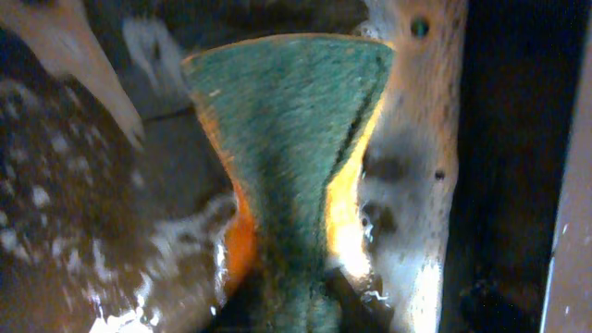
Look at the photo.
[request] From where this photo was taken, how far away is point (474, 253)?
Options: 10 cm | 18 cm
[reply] 10 cm
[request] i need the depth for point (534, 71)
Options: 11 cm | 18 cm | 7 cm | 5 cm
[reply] 7 cm
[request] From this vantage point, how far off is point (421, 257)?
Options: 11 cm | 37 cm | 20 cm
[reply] 11 cm
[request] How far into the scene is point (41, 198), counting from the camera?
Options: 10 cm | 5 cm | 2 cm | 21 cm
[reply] 10 cm
